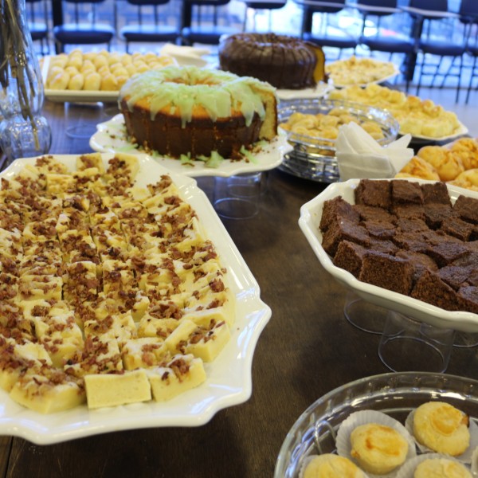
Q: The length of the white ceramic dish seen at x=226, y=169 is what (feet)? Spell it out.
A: One foot
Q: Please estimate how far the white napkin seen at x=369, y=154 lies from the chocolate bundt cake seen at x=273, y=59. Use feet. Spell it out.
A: Two feet
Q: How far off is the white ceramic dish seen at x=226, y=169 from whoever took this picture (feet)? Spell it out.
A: Four feet
